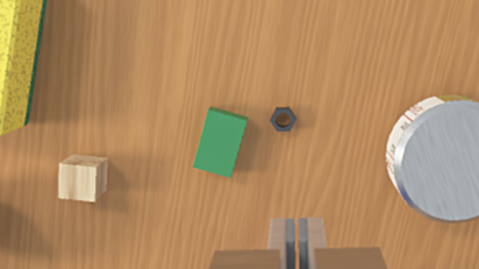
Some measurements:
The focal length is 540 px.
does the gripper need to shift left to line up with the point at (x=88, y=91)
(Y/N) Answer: Y
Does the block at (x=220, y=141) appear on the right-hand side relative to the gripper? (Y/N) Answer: N
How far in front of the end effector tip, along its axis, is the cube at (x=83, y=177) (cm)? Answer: About 20.9 cm
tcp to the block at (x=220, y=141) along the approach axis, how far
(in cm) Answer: About 21.9 cm
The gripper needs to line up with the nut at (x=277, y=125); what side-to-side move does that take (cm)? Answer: 1.2 cm to the left
